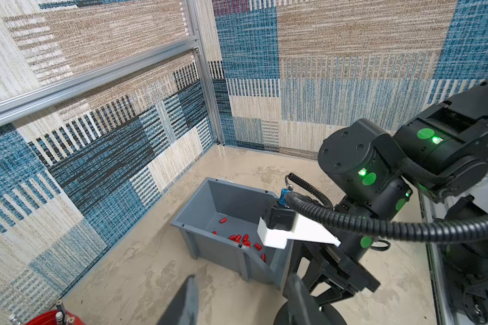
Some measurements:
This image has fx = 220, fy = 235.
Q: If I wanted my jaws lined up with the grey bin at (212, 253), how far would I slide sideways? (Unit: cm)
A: Left by 7.0 cm
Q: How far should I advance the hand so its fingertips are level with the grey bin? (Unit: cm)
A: 28.1 cm
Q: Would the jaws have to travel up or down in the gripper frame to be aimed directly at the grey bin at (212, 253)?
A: Down
